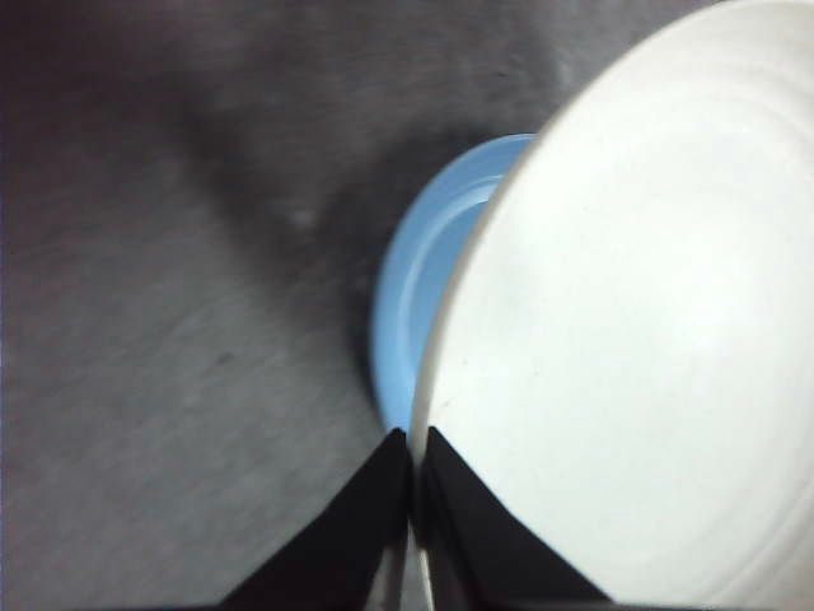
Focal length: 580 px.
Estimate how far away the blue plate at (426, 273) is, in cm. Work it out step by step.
Physical span ≈ 13.1 cm
Edge pixels: (375, 395), (479, 145)
Span in pixels = √((479 − 375)² + (395 − 145)²) = 271 px
Distance from the camera = focal length × physical span / span in pixels = 580 × 13.1 / 271 = 28.0 cm
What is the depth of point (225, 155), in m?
0.241
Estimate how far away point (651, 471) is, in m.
0.172
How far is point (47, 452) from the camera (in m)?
0.212
